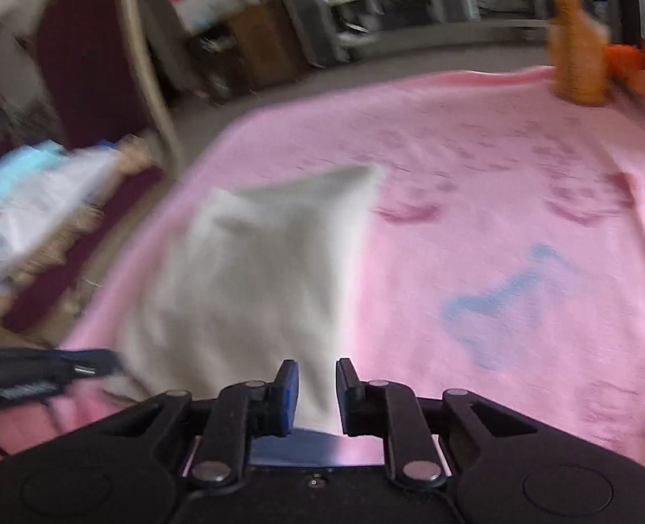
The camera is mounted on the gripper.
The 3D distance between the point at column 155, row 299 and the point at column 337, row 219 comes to seventeen centimetres.
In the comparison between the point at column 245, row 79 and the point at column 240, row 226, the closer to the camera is the point at column 240, row 226.
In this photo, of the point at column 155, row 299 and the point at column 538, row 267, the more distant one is the point at column 155, row 299.
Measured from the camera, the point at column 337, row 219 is twenty-seven centimetres away.
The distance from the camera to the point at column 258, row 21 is one hundred ninety centimetres.
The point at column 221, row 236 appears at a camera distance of thirty-two centimetres.
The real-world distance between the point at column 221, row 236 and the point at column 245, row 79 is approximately two hundred thirty-eight centimetres.
